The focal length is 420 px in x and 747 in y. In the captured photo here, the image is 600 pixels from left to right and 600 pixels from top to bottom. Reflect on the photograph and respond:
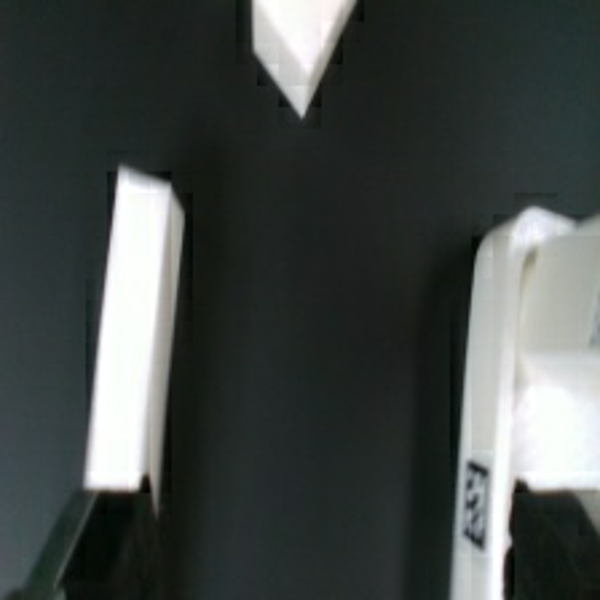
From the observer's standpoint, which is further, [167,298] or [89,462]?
[167,298]

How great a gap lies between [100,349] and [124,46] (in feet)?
0.283

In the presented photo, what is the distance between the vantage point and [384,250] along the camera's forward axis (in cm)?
20.6

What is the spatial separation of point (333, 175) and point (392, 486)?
0.289 feet

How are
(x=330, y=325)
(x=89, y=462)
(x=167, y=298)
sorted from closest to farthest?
(x=89, y=462) → (x=167, y=298) → (x=330, y=325)

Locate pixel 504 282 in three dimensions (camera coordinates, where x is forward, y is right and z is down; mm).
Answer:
(182, 86, -3)

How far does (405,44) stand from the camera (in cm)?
21.3

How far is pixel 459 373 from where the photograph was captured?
20.6 centimetres

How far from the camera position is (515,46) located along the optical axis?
0.718 ft

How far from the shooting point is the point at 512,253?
0.181 meters

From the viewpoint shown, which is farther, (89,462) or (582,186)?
(582,186)

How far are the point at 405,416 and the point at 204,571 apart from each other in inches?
3.96

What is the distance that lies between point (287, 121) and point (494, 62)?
107 millimetres

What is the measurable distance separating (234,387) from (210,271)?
1.27 inches

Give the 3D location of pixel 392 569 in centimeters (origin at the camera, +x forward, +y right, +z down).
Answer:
(19.7, 4.1, 7.2)

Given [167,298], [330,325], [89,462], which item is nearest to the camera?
[89,462]

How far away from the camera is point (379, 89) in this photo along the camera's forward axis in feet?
0.689

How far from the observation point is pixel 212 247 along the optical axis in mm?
198

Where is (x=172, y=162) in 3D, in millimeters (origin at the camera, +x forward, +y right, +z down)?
(198, -62, -35)

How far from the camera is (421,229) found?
208 millimetres

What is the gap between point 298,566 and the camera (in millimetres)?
193
